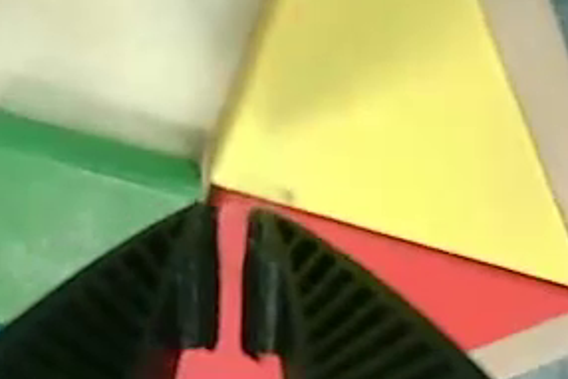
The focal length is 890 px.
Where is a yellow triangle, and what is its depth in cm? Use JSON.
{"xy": [374, 118], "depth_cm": 13.9}
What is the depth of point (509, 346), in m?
0.16
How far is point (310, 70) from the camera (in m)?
0.14
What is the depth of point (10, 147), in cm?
13.7
